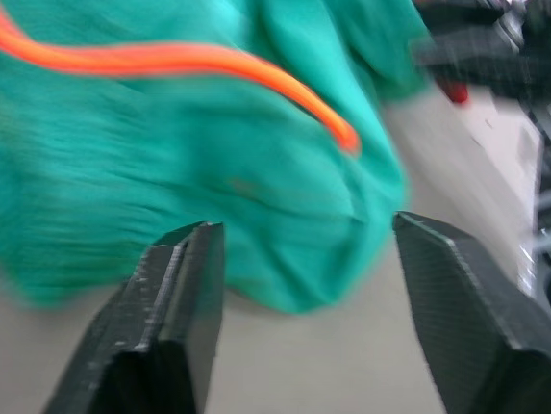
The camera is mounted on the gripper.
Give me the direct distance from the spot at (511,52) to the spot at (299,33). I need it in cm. 13.8 cm.
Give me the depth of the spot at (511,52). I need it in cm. 21.6 cm.
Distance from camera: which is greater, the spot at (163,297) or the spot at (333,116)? The spot at (333,116).
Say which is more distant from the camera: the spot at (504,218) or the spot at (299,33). The spot at (504,218).
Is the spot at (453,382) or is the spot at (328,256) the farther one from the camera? The spot at (328,256).
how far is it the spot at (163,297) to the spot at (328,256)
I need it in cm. 9.5 cm.
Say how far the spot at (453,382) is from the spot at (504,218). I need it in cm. 37.1 cm.
